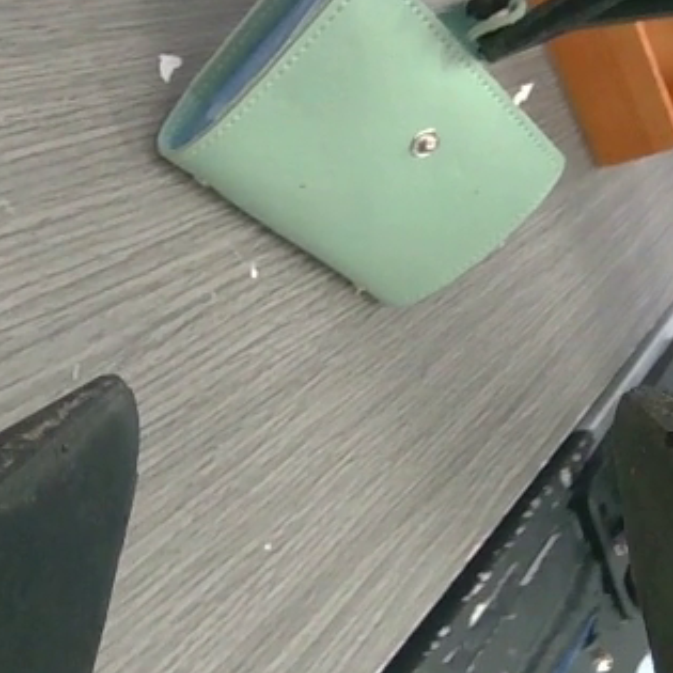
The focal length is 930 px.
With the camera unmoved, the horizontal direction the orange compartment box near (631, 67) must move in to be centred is left.
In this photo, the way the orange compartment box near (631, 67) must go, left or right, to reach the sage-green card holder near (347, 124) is left.
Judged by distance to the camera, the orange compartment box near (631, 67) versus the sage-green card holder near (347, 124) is farther.
